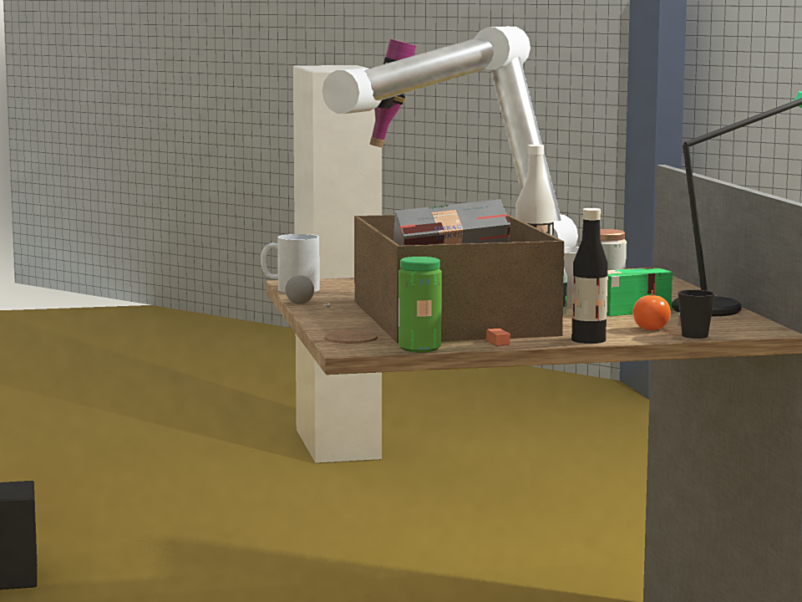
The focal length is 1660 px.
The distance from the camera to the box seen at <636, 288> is 314 cm.
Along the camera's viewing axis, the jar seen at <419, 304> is 279 cm out.
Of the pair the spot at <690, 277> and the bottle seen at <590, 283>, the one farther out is the spot at <690, 277>.
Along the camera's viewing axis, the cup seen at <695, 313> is 291 cm out.
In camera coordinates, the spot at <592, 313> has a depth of 287 cm.
